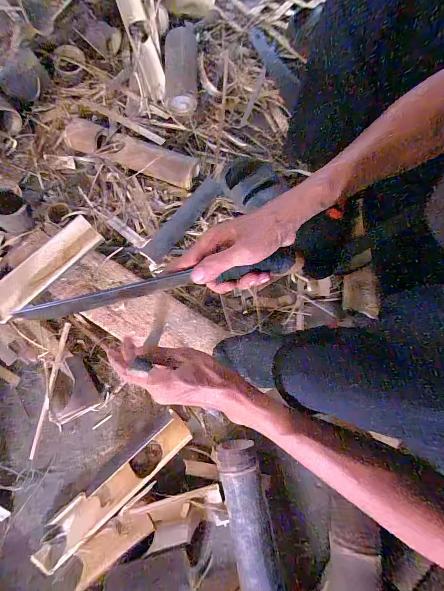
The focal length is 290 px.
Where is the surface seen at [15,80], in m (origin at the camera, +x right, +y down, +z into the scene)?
(-0.469, -0.489, 0.557)

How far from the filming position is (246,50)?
2.331 feet

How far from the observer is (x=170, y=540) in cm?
50.2

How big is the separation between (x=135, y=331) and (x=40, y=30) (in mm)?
690

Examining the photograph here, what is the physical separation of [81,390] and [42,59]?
73.8 centimetres

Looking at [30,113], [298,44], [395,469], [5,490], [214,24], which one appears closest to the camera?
[395,469]

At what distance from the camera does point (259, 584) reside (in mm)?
474

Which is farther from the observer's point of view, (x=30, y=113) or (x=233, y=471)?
(x=30, y=113)

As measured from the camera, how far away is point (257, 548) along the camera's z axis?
484 mm

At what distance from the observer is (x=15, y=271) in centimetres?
49.1

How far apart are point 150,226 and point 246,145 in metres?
0.299

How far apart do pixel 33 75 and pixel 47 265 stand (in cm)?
46.0

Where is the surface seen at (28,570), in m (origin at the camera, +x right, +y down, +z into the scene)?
(-0.324, 0.446, 0.465)

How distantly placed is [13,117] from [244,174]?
54.2 cm

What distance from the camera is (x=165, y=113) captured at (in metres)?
0.647

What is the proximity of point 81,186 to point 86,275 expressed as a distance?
22.1 cm

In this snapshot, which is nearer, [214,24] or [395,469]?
[395,469]

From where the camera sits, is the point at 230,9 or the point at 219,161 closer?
the point at 219,161

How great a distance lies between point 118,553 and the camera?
1.587 feet

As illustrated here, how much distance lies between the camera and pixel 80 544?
0.469 m

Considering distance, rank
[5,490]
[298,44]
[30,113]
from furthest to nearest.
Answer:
[298,44], [30,113], [5,490]

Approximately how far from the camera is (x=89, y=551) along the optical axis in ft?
1.593

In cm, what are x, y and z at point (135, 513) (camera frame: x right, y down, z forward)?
(-15.1, 35.6, 49.1)
